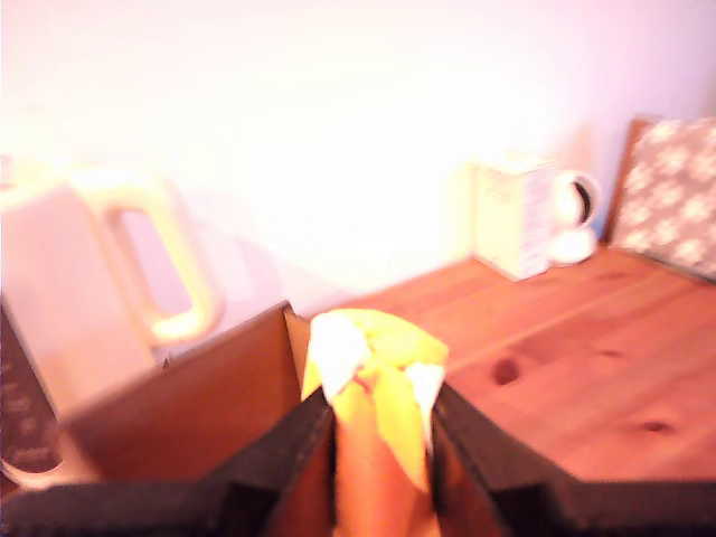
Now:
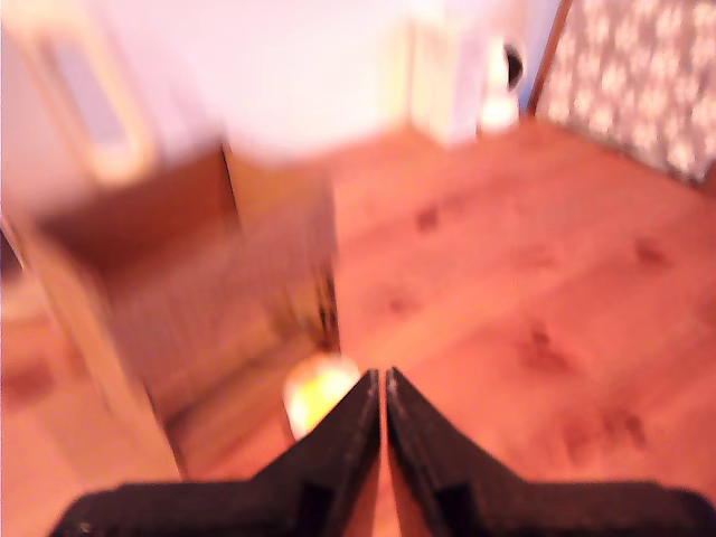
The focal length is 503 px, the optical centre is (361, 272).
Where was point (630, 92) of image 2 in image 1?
[714, 223]
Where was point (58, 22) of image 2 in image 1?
[132, 195]
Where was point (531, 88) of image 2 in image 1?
[604, 220]
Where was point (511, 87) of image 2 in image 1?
[584, 221]
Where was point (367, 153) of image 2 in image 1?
[433, 293]
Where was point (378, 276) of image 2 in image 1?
hidden
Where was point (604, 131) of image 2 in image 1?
[692, 263]
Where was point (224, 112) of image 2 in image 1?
[289, 260]
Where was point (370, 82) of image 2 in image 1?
[433, 222]
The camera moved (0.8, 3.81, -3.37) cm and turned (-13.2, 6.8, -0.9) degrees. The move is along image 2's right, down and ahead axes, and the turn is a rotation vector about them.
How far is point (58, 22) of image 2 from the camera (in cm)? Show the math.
Same point in image 1: (132, 195)
Lens distortion: small
Corrected for the turn = (132, 195) rotated by (13.2, -6.8, 0.9) degrees = (38, 55)
Disparity in y = 55 - 22 = 33 px
Pixels from centre = 55 - 272 = -217 px
Depth = (focal length * move down - pixels from centre * move ahead) / disparity = (503 * 3.81 - (-217) * (-3.37)) / 33 = (1916.43 - 731.29) / 33 = 1185.14 / 33 = 35.9 cm
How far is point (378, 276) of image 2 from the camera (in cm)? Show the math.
Same point in image 1: hidden, so can't triangulate
Estimated depth: about 50.9 cm
